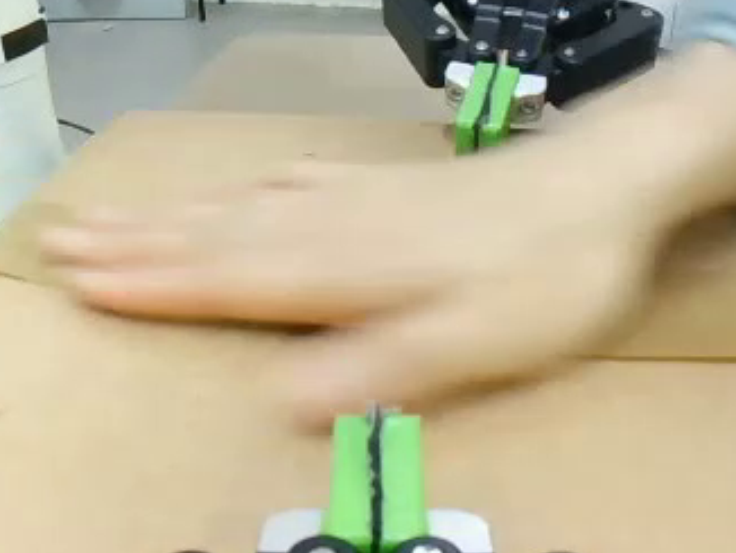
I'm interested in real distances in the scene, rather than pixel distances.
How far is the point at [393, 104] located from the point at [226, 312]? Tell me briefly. It's about 44.5 cm.
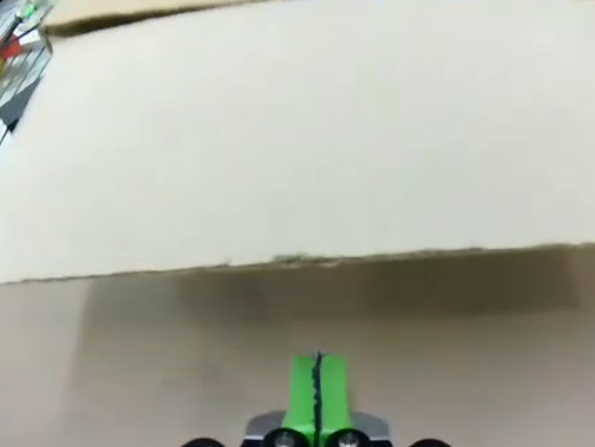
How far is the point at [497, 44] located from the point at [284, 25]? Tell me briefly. It's about 8.1 cm.
